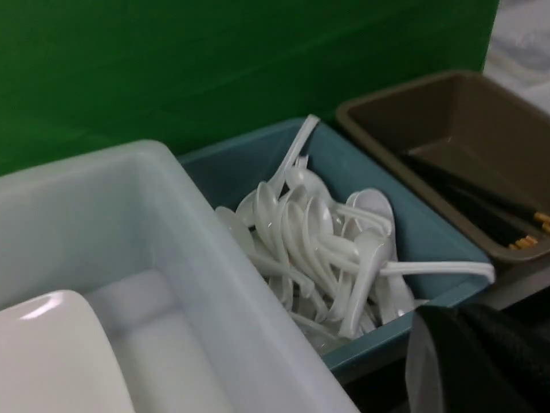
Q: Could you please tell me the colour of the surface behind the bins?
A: Dark green
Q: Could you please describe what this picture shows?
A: The picture shows a pale bin holding a white plate-like item, a blue-grey bin full of white spoons, and a brown bin with a few dark utensils, all in front of a green backdrop.
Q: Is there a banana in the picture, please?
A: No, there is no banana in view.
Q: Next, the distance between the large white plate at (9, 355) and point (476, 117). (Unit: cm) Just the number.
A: 64.3
